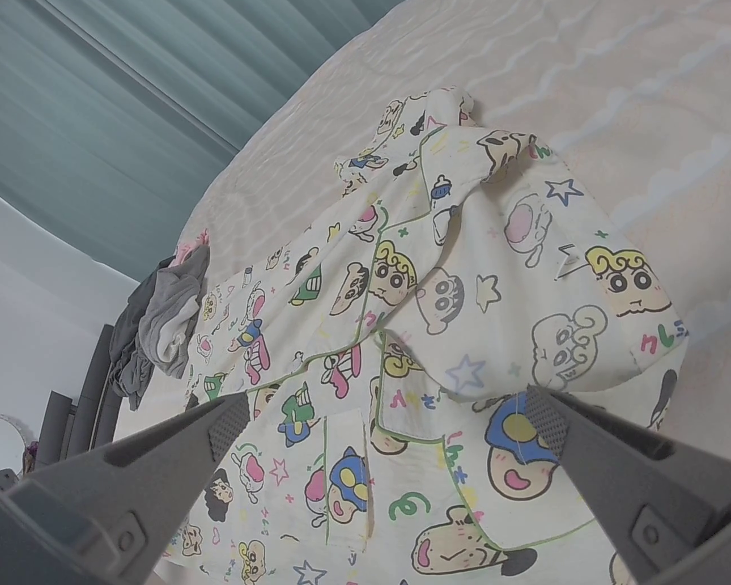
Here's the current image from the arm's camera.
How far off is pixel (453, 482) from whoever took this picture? 12.8 cm from the camera.
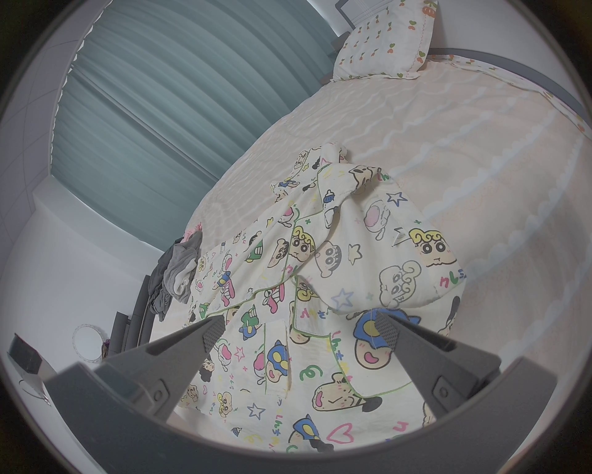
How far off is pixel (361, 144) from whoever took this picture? 26.3 cm from the camera.
